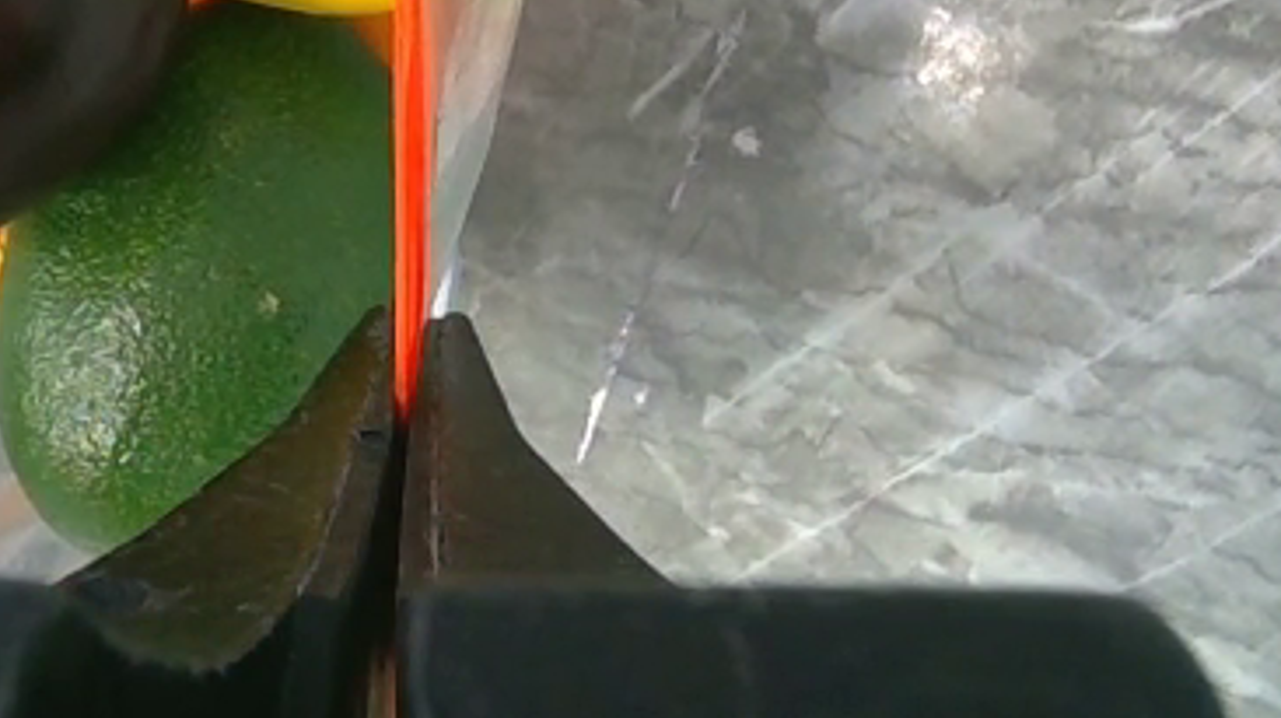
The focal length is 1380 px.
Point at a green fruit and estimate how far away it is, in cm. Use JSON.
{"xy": [183, 285], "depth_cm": 16.7}
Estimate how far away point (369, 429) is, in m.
0.106
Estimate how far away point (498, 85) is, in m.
0.266
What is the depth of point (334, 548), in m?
0.084
